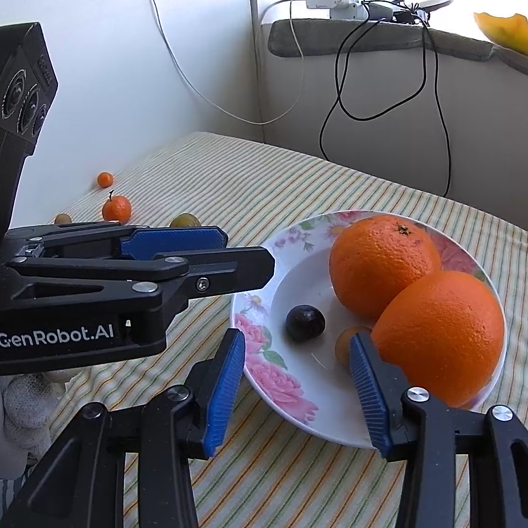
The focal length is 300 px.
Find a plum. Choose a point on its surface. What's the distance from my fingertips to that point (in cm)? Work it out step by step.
Where the fingertips would meet: pixel (296, 345), depth: about 12.9 cm
Plum: pixel (304, 323), depth: about 17.9 cm
Ahead = object depth - fingertip depth = 17.9 - 12.9 = 5.0 cm
Right of the fingertips: about 0.6 cm
Down from the fingertips: about 0.0 cm
Straight-line distance = sqrt(ahead^2 + right^2 + down^2) = sqrt(5.0^2 + 0.6^2 + 0.0^2) = 5.0 cm
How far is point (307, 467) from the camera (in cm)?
13.3
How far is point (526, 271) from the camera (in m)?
0.219
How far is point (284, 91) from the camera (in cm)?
53.8
